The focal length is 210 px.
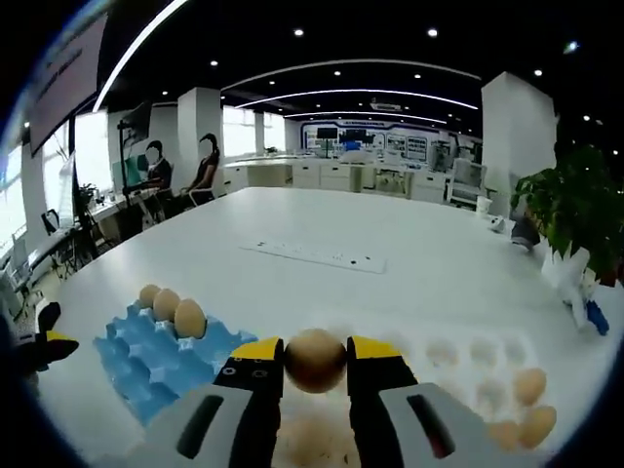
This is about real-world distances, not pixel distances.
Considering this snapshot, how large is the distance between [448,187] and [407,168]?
23.58 inches

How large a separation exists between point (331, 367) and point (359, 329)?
0.110 m

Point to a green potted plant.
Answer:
[577,207]

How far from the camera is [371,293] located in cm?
29.4

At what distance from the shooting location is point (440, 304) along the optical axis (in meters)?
0.259

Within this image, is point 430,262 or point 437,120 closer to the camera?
point 430,262

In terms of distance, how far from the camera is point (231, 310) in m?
0.260

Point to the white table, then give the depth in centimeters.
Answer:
(322, 229), 52.3 centimeters

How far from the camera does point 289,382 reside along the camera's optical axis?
0.139m

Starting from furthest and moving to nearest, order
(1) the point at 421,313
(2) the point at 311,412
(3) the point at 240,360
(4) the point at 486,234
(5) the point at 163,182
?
(5) the point at 163,182
(4) the point at 486,234
(1) the point at 421,313
(2) the point at 311,412
(3) the point at 240,360

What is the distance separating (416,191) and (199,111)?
13.679 feet

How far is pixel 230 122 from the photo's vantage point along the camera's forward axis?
4681mm

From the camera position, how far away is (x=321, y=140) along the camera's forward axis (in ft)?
17.907

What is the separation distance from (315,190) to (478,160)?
20.697 ft

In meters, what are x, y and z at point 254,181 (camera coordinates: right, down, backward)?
(-0.974, -0.971, -3.121)

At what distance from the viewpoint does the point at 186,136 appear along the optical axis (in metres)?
3.227

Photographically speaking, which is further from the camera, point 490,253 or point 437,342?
point 490,253

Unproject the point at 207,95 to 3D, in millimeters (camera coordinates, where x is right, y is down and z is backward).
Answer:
(-2258, -3071, -3029)

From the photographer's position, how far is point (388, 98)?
186.54 inches
